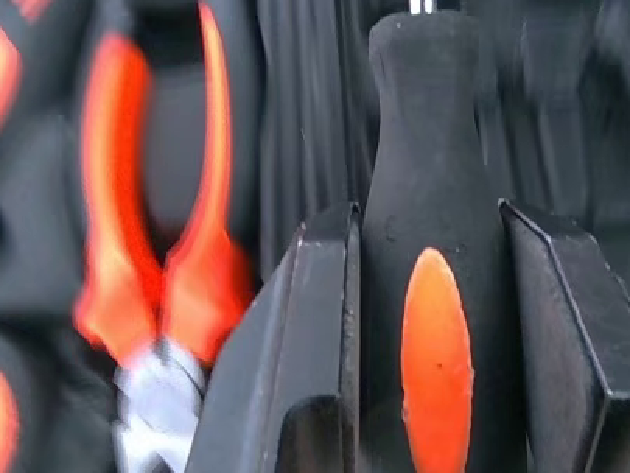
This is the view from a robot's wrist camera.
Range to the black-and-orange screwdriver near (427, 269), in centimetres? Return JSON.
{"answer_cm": 7.4}

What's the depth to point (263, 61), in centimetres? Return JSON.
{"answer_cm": 15.9}

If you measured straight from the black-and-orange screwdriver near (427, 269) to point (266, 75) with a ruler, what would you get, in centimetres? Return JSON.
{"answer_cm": 9.8}

